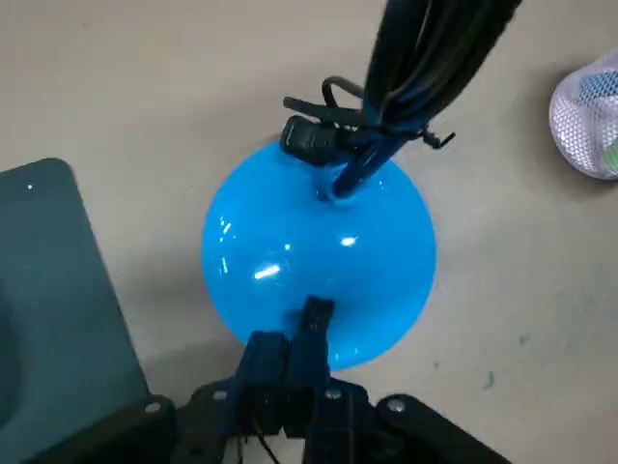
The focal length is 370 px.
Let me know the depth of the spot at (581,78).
9.7 inches
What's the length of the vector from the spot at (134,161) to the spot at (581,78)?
11.4 inches
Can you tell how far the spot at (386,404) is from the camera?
3.9 inches
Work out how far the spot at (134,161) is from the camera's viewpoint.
8.6 inches
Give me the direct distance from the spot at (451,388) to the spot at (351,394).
6.1 inches
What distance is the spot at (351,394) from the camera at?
4.1 inches
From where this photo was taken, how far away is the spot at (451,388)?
9.0 inches
